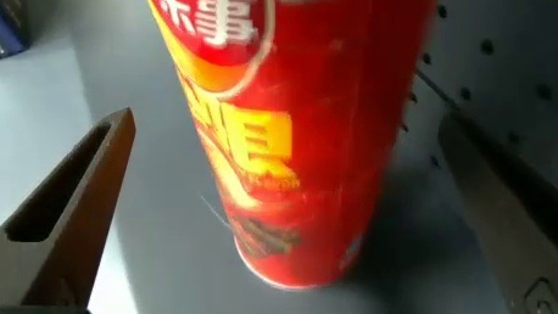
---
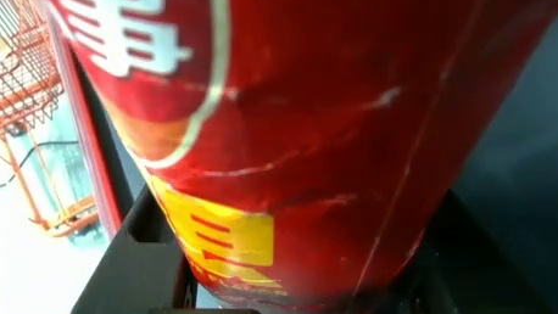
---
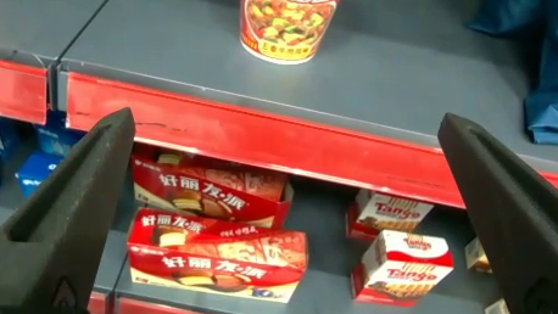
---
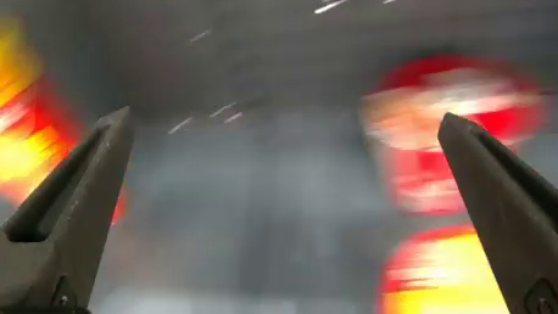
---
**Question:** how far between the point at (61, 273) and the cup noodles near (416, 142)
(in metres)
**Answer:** Roughly 0.328 m.

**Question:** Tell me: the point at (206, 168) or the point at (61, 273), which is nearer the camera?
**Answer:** The point at (61, 273), I think.

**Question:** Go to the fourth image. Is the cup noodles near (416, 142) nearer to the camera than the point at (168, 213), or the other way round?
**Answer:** The cup noodles near (416, 142), by the look of it.

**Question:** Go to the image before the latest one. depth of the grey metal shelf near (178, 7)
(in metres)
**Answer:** Somewhere near 0.336 m.

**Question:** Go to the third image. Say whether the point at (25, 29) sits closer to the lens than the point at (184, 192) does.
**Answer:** Yes

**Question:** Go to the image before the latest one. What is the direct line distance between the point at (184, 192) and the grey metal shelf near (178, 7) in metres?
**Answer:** It's about 0.335 m.

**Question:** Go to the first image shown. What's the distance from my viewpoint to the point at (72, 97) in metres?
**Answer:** It's about 0.285 m away.

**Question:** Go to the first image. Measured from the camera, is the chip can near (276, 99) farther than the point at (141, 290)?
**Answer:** No

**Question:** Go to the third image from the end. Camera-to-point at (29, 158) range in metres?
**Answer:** It's about 1.322 m away.

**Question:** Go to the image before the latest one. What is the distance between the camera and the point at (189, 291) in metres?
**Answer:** About 0.565 m from the camera.

